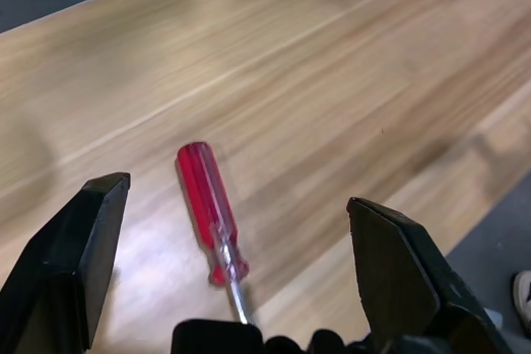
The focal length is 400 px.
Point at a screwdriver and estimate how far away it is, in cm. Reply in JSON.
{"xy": [213, 220], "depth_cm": 23.3}
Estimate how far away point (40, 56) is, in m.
0.266
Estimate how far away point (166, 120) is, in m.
0.258
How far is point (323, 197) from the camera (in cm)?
25.0
